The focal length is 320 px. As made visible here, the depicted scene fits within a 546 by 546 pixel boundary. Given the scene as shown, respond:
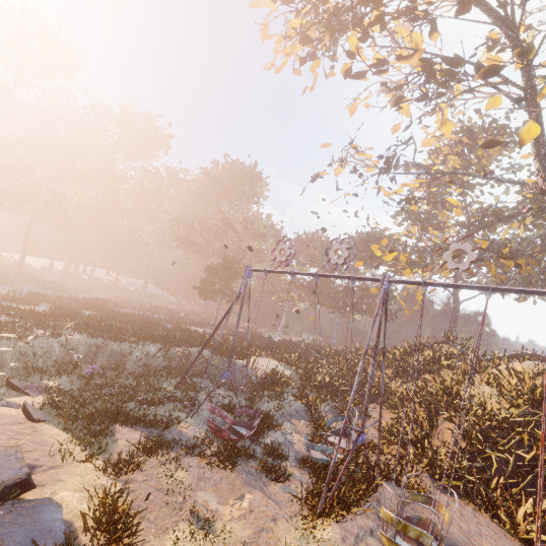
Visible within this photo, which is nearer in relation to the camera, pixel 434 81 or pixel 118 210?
pixel 434 81

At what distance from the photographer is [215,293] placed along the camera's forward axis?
36.4m

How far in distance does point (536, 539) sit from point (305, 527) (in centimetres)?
421

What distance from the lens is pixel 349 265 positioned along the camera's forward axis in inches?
410

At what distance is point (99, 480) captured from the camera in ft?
23.5

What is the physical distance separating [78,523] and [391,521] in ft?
19.8

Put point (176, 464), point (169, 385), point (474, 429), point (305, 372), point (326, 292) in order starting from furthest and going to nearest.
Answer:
point (326, 292)
point (305, 372)
point (169, 385)
point (474, 429)
point (176, 464)

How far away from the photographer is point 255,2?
17709mm

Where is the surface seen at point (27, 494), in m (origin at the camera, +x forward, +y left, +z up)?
(6.17, 4.88, -4.42)

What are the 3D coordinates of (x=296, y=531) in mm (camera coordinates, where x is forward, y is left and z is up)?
(7059, -499, -5630)

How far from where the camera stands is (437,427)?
13421 millimetres

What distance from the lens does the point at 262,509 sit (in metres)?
7.56

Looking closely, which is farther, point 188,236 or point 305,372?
point 188,236

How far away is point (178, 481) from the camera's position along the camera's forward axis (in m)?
7.89

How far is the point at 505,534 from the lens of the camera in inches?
354

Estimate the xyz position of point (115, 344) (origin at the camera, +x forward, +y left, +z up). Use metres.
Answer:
(17.38, 8.71, -3.96)

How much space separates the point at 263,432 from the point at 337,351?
57.8 feet

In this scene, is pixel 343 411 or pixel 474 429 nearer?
pixel 474 429

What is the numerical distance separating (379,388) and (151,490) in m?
17.2

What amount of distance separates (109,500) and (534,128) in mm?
19373

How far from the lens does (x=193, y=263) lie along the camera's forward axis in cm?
7779

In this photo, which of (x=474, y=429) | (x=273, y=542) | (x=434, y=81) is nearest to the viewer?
(x=273, y=542)

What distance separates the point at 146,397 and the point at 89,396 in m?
2.15
